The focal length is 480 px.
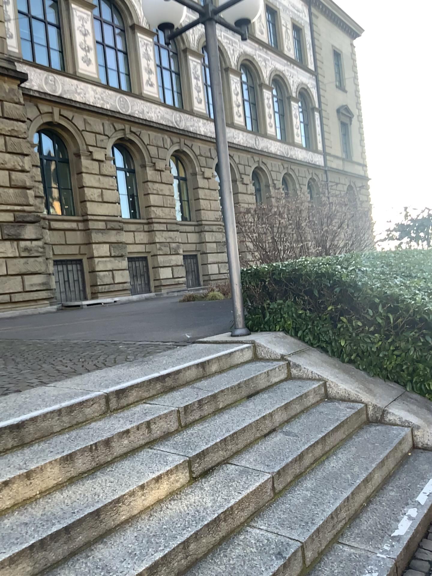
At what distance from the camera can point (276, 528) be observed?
2334mm

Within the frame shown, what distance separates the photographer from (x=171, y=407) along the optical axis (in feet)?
10.2

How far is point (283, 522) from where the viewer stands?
7.81 feet

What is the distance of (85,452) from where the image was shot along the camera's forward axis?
8.27 feet

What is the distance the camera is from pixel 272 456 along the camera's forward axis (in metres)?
2.86

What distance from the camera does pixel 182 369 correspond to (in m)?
3.65

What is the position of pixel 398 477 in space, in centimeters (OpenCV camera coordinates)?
(116, 124, 306)

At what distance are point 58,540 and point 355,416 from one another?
230 cm

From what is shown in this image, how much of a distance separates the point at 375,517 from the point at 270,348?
6.39 ft

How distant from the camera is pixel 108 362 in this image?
13.3 ft

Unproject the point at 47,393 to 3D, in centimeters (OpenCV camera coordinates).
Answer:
(-106, 71, 304)

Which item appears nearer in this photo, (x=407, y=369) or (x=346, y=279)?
(x=407, y=369)

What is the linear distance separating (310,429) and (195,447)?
90 centimetres

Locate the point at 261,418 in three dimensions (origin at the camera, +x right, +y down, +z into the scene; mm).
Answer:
(307, 914, 3219)

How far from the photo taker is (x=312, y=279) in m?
4.72

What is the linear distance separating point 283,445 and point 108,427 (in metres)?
1.09

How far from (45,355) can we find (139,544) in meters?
2.70

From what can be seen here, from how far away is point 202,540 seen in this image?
7.18 ft

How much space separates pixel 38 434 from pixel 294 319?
2838mm
